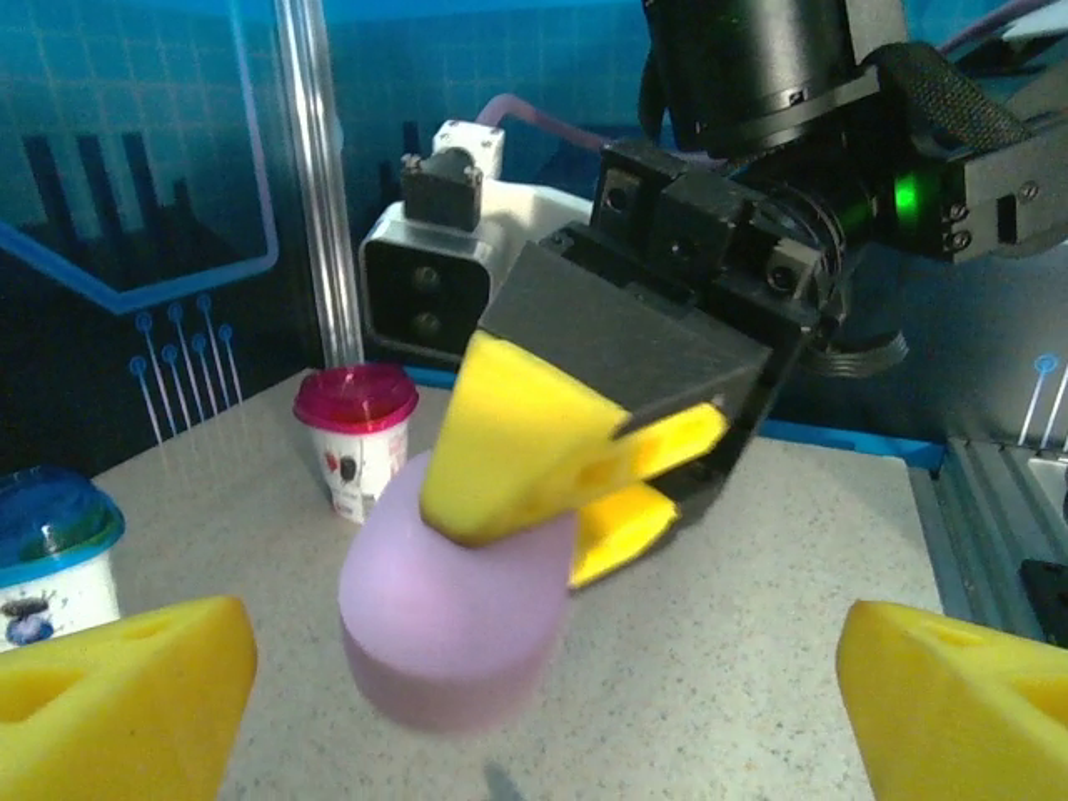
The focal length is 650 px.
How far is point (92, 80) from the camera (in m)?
0.557
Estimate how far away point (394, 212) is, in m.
0.197
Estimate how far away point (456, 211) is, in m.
0.191
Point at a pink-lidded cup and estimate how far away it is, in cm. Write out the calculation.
Pixel: (354, 409)
Edges: (318, 456), (410, 417)
Size in the image = sqrt((410 - 318)^2 + (456 - 417)^2) = 100 px
Real size ≈ 7.8 cm
Distance from the camera = focal length * real size / size in the image = 650 * 7.8 / 100 = 50.7 cm
